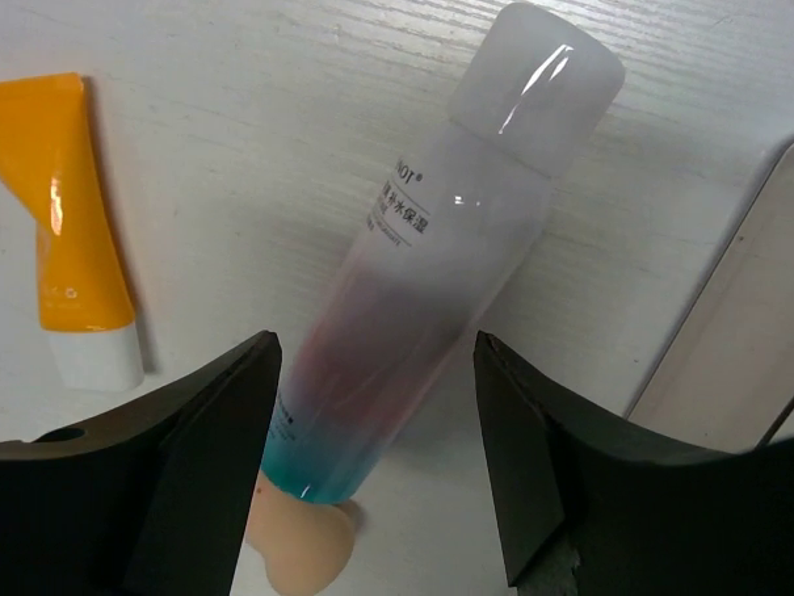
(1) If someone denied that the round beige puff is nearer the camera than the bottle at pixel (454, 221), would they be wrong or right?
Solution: Right
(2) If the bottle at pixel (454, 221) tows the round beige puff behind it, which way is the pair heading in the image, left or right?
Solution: Right
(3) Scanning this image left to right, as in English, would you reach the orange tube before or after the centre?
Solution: Before
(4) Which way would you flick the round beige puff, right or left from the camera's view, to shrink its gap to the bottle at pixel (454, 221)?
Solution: Right
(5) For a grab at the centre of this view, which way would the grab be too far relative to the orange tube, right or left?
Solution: Right
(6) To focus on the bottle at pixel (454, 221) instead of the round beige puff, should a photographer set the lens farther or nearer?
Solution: Nearer
